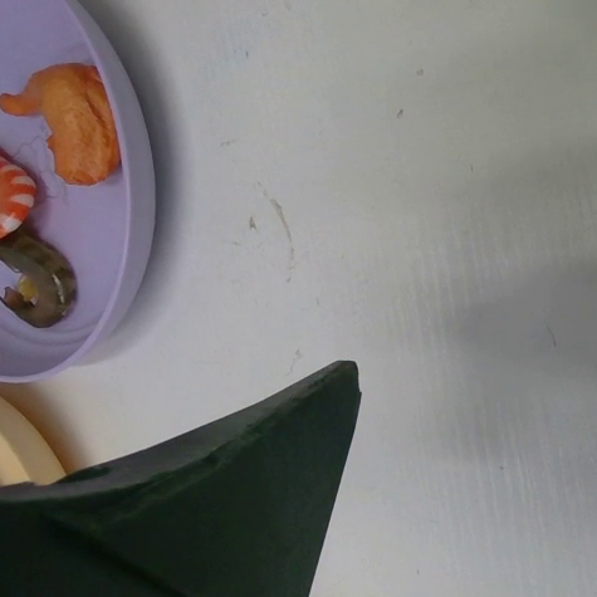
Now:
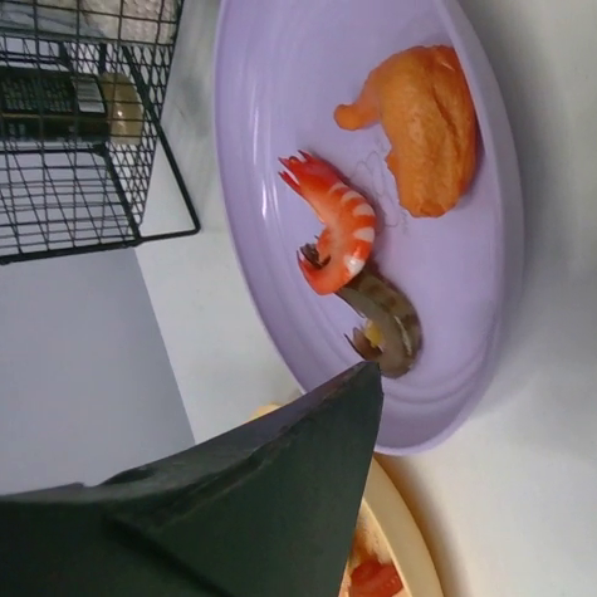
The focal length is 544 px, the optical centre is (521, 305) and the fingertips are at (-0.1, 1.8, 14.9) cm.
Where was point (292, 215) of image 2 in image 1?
out of view
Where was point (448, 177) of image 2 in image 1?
[98, 157]
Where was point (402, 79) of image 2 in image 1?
[60, 83]
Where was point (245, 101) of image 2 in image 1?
out of view
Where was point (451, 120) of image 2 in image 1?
[101, 117]
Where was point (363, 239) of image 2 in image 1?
[21, 203]
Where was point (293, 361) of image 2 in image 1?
out of view
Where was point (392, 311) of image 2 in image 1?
[47, 264]
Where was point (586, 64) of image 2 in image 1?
[200, 98]
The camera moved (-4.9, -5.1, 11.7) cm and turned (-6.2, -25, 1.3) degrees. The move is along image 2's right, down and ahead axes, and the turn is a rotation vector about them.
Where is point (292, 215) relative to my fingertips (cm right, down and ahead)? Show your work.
Same point in image 1: out of view, so can't triangulate
Depth ≈ 26.5 cm
Right of the camera = (x - centre x) · depth / focal length = (292 - 521) · 26.5 / 544 = -11.2 cm
Down from the camera = (y - centre y) · depth / focal length = (215 - 305) · 26.5 / 544 = -4.4 cm
From the fingertips = (right, down, depth) - fingertips = (-11.2, -4.4, 26.5) - (-0.1, 1.8, 14.9) = (-11.1, -6.2, 11.6) cm
Would the fingertips close on that exact spot? no
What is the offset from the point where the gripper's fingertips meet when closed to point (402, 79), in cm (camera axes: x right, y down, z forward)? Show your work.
Same point in image 1: (60, 83)
Lens distortion: too large to triangulate
Depth ≈ 15.8 cm
Right of the camera = (x - centre x) · depth / focal length = (402 - 521) · 15.8 / 544 = -3.5 cm
Down from the camera = (y - centre y) · depth / focal length = (79 - 305) · 15.8 / 544 = -6.6 cm
From the fingertips = (right, down, depth) - fingertips = (-3.5, -6.6, 15.8) - (-0.1, 1.8, 14.9) = (-3.4, -8.4, 0.9) cm
Would the fingertips close on that exact spot? no
